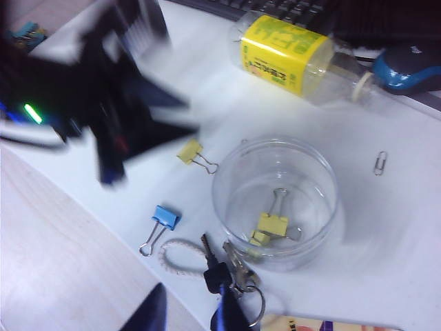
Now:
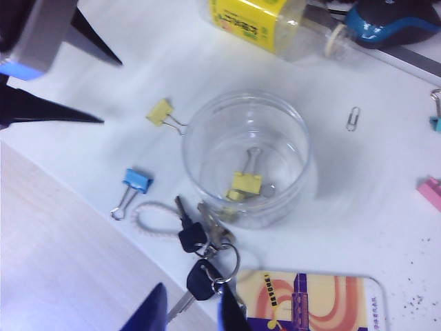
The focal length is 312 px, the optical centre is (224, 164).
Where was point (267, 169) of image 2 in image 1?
[293, 211]
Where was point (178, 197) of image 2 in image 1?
[205, 235]
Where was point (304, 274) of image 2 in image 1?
[331, 322]
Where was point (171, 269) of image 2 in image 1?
[196, 310]
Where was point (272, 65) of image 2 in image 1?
[299, 108]
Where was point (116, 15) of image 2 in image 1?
[153, 59]
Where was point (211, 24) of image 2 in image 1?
[242, 69]
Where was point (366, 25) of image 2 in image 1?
[393, 73]
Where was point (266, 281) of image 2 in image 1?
[291, 327]
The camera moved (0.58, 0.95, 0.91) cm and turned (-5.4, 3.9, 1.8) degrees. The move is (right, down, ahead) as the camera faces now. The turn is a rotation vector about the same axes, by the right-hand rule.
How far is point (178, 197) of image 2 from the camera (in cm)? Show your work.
In image 1: (205, 235)
Lens distortion: small
With the camera's turn undone = (205, 235) rotated by (5.4, -3.9, -1.8) degrees = (186, 206)
Shift in y = 206 - 197 = 9 px, too small to triangulate
Depth: about 29.2 cm
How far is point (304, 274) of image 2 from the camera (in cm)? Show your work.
In image 1: (331, 322)
Lens distortion: small
With the camera's turn undone = (331, 322) rotated by (5.4, -3.9, -1.8) degrees = (308, 281)
Shift in y = 281 - 274 = 7 px, too small to triangulate
Depth: about 24.9 cm
